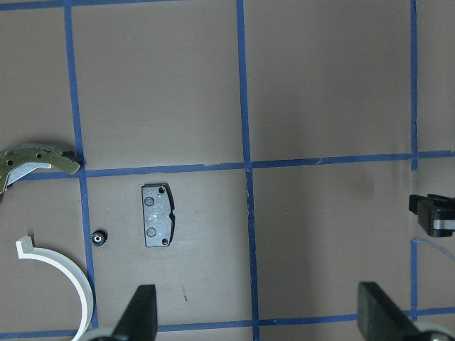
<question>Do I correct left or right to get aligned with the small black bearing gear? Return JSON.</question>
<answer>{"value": "left"}</answer>
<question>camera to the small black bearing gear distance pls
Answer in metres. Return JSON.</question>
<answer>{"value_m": 0.479}</answer>
